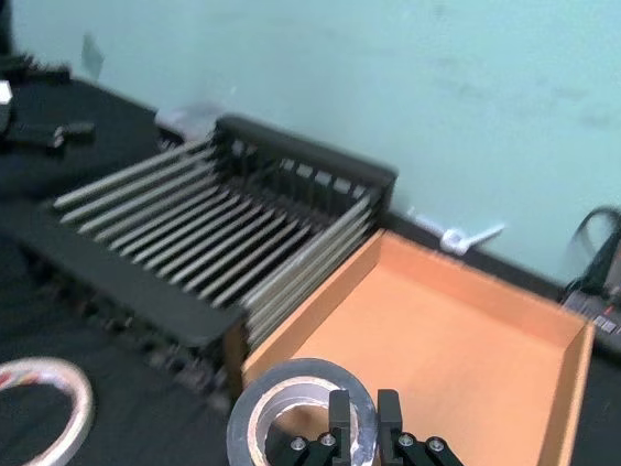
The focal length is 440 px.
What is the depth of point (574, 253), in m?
0.43
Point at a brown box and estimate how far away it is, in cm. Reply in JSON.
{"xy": [483, 358], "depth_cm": 35.9}
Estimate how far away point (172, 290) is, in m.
0.26
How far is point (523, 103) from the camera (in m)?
0.39
